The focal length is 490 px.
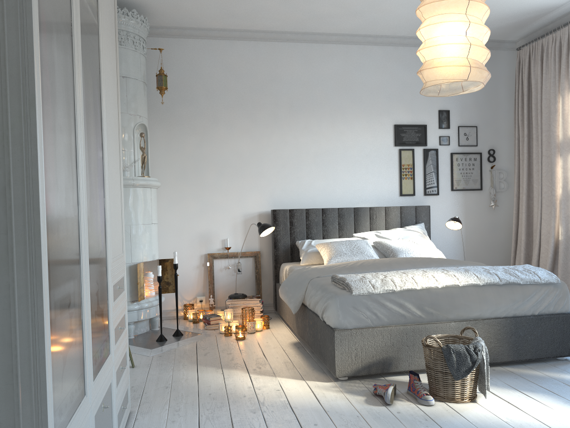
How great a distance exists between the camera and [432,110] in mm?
5342

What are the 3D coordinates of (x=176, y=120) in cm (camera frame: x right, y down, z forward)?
(-106, -100, 485)

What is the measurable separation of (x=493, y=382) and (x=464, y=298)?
0.50 metres

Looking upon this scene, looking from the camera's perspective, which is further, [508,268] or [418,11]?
[508,268]

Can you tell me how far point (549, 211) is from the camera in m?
4.77

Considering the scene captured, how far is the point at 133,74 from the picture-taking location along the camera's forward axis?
416cm

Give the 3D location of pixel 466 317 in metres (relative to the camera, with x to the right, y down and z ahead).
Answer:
(1.12, 0.58, 3.06)

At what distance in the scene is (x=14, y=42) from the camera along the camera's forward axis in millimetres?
1134

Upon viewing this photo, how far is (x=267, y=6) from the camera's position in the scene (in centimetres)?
432

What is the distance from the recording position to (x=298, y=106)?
5.07 m

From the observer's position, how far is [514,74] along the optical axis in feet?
18.1

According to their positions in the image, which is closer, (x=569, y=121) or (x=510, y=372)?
(x=510, y=372)

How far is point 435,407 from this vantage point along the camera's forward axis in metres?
2.52

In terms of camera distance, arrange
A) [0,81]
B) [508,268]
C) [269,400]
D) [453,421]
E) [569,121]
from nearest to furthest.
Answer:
[0,81]
[453,421]
[269,400]
[508,268]
[569,121]

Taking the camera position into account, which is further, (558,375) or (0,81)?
(558,375)

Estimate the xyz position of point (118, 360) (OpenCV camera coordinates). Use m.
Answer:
(-0.76, 0.63, 2.25)

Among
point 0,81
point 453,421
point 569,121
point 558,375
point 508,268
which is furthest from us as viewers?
point 569,121

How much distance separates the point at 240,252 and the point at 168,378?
2009mm

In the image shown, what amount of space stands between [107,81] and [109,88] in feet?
0.24

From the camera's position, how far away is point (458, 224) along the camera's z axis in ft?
15.8

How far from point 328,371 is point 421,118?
324 cm

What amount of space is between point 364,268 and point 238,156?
1.93m

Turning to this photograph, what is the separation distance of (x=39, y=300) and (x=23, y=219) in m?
0.19
